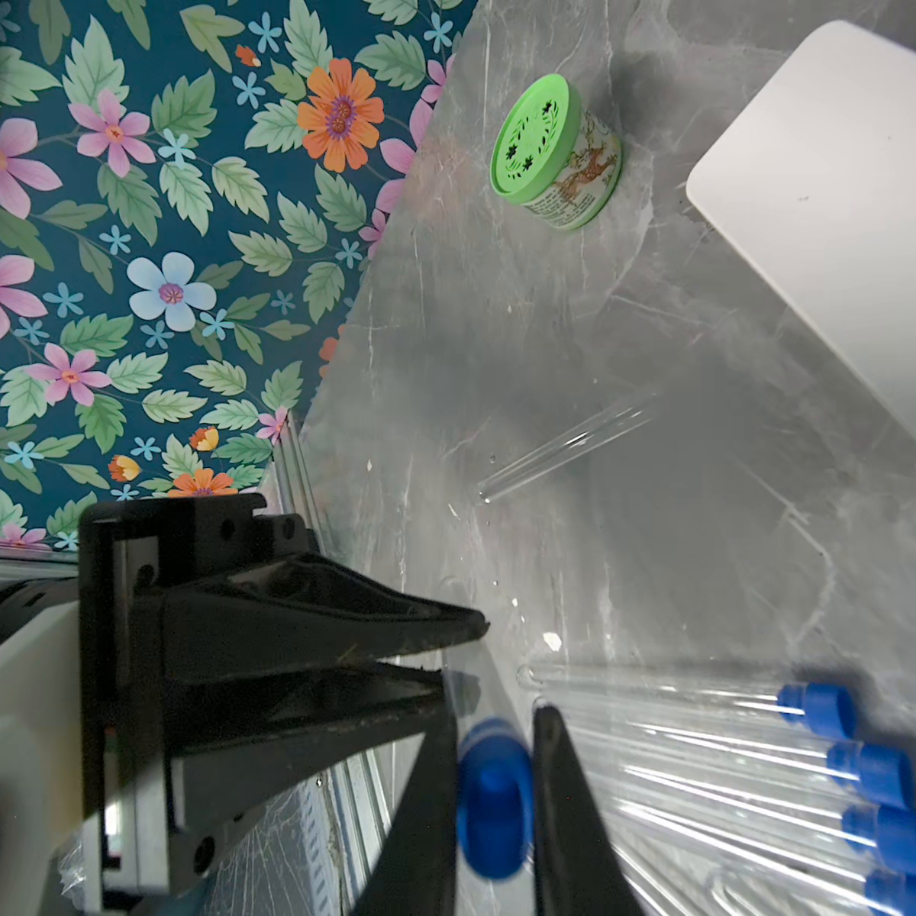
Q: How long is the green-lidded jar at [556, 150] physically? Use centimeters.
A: Measured along its longest side, the green-lidded jar at [556, 150] is about 8 centimetres.
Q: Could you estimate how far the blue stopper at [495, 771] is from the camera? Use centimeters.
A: The range from the camera to the blue stopper at [495, 771] is 9 centimetres.
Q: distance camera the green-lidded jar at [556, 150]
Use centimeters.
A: The green-lidded jar at [556, 150] lies at roughly 28 centimetres from the camera.
